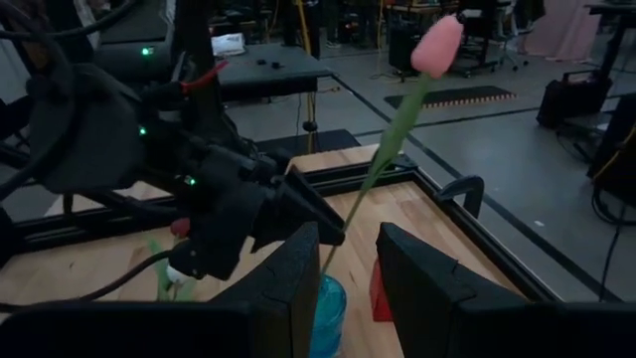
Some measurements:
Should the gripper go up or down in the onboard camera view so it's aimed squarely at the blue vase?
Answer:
down
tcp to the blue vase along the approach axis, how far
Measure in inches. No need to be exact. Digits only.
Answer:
7
